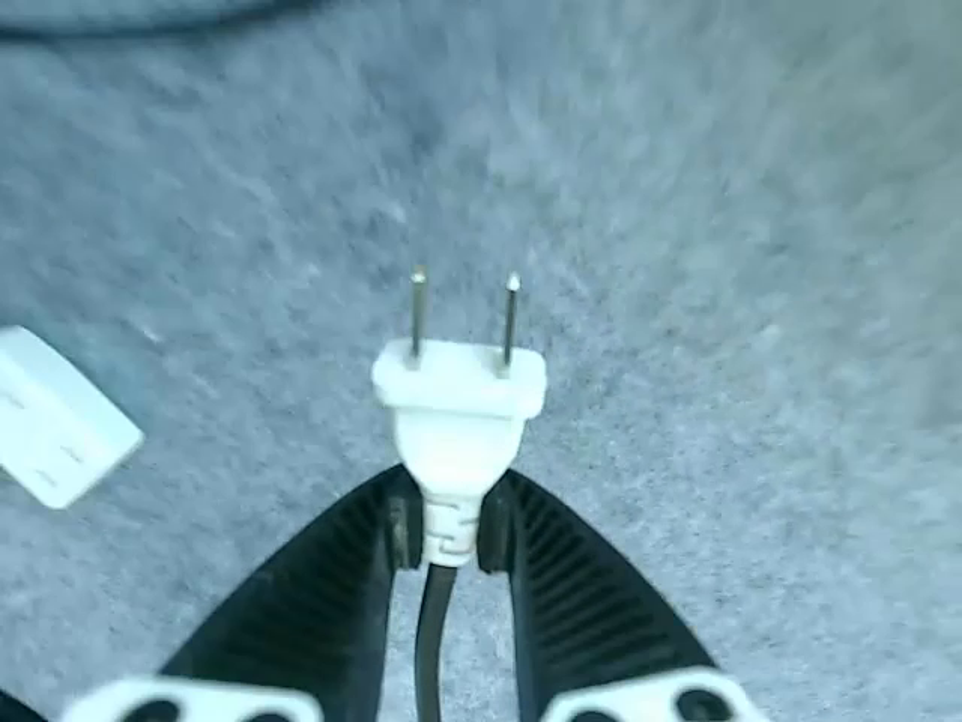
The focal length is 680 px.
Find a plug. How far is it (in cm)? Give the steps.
Location: (456, 394)
Endpoints: (394, 430), (546, 386)
Apparent size = √((546 − 394)² + (430 − 386)²) = 158 px
True size ≈ 2.8 cm
Distance = focal length × true size / apparent size = 680 × 2.8 / 158 = 12.1 cm
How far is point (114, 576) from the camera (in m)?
0.237
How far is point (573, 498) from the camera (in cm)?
22.7
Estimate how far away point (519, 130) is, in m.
0.179
